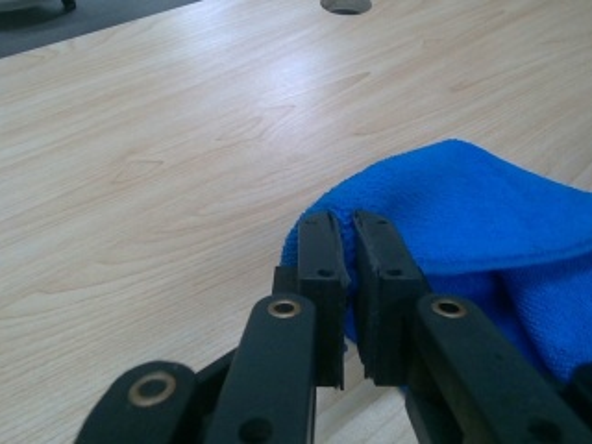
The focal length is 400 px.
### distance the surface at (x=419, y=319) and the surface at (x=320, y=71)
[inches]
10.9 inches

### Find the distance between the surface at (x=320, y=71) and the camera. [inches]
12.3 inches

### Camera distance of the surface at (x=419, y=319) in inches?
2.7 inches

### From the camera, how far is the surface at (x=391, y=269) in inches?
3.2 inches

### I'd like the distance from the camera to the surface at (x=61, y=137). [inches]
10.5 inches

